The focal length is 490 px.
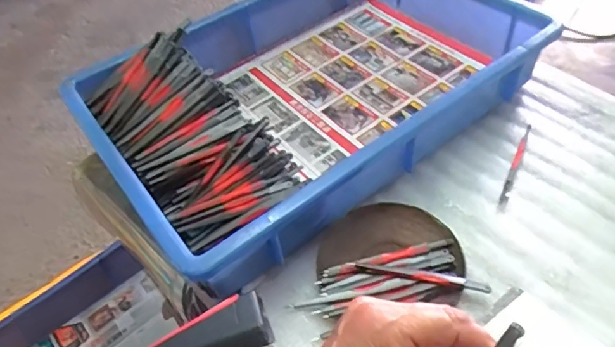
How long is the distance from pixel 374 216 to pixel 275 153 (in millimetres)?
102

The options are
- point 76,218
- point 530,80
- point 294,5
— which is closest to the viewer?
point 530,80

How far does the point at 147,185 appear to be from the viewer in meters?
0.44

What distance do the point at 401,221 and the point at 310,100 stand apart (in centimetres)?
19.5

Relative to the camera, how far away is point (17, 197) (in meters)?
1.22

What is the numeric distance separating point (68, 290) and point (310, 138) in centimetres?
40.6

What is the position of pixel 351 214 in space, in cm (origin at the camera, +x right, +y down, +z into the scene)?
(3.9, 3.6, 43.8)

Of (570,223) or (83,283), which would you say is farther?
(83,283)

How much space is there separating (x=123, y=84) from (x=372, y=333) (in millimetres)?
357

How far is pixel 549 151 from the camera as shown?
1.525ft

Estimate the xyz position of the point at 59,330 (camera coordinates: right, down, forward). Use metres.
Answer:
(-0.348, 0.220, 0.725)

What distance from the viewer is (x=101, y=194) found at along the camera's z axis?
0.52 m

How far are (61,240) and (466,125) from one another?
1.00m

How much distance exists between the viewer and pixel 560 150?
1.529ft

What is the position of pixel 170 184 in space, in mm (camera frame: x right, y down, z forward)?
(-120, 10, 441)

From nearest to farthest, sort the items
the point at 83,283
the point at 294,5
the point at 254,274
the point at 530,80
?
the point at 254,274 → the point at 530,80 → the point at 294,5 → the point at 83,283

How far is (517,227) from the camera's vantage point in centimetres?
41.8

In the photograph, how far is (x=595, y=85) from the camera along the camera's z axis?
52.7 centimetres

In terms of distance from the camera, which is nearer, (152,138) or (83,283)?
(152,138)

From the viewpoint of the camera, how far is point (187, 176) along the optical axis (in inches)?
17.32

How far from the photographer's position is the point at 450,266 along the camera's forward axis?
0.39 m

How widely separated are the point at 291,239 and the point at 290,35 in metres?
0.32
